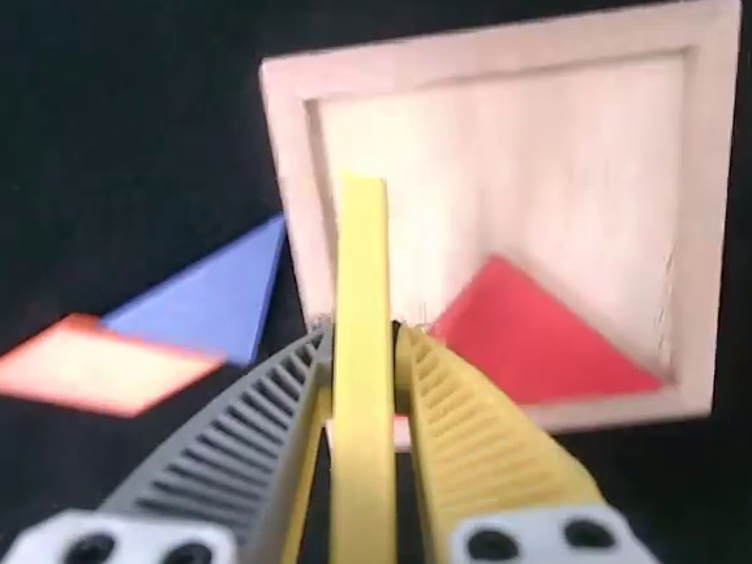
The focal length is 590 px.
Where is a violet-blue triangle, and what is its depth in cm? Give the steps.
Position in the image: (218, 301)
Endpoints: (190, 266), (247, 363)
Apparent size = sqrt((247 - 190)^2 + (363 - 266)^2) = 113 px
Real size ≈ 3.4 cm
Distance = focal length * real size / apparent size = 590 * 3.4 / 113 = 17.8 cm
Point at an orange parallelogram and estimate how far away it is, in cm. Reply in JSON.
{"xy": [87, 365], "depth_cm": 18.4}
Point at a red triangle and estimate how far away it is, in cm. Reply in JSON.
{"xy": [524, 345], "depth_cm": 17.8}
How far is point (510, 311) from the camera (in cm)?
17.3
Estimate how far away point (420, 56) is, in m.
0.151
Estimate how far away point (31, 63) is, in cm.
15.6
